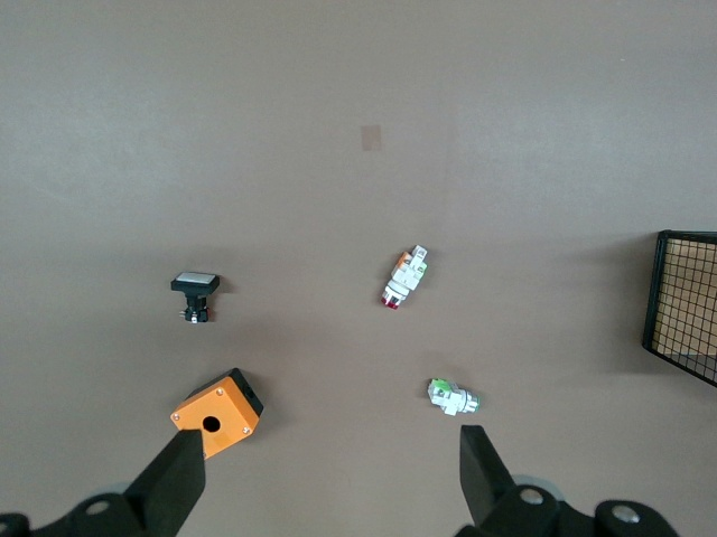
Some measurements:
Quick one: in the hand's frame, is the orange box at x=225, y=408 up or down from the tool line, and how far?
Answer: 5.2 in down
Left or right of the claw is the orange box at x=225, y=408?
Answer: left
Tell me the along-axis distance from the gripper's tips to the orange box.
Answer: 13.6 in
